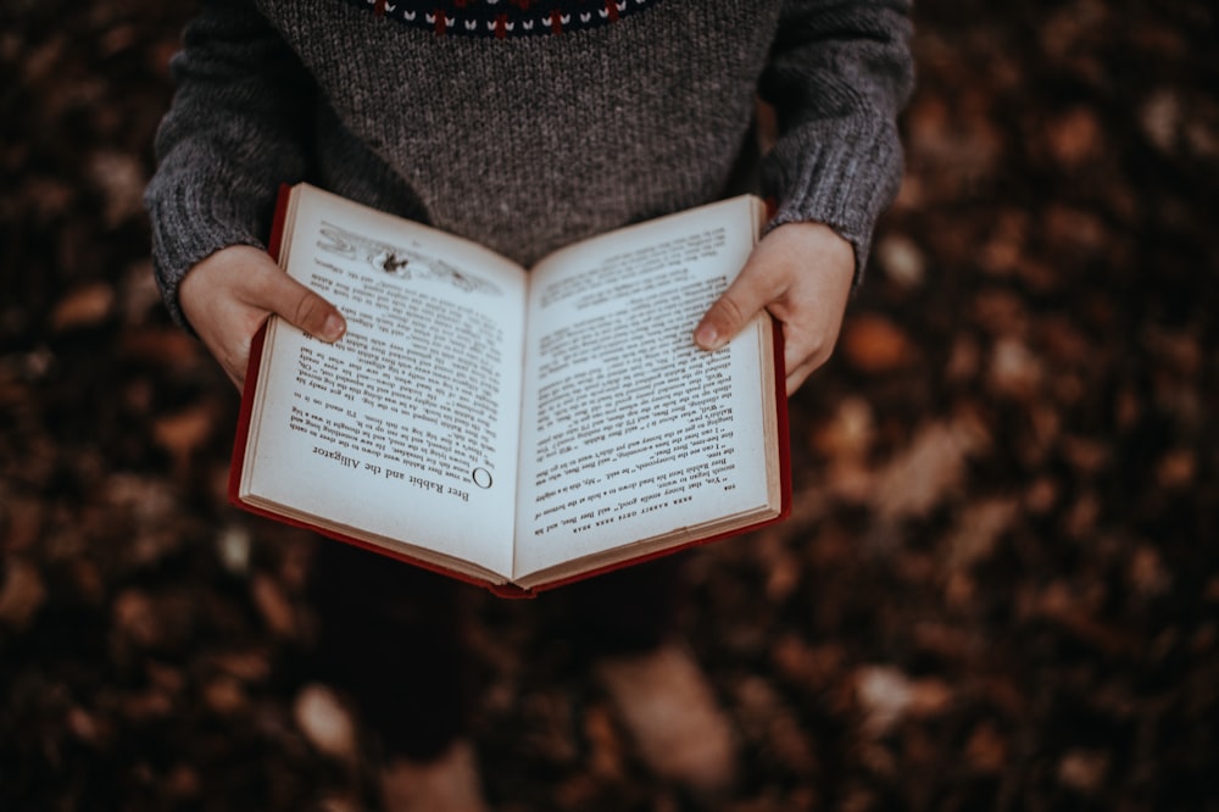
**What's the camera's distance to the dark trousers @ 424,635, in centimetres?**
About 66.9 centimetres from the camera.

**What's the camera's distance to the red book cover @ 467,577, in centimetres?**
About 47.0 centimetres from the camera.

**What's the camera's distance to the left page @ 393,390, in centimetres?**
About 46.8 centimetres from the camera.

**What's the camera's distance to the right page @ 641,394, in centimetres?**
About 47.8 centimetres from the camera.

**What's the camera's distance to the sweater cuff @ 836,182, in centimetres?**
About 48.8 centimetres from the camera.

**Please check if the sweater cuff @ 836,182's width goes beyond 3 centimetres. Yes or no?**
yes

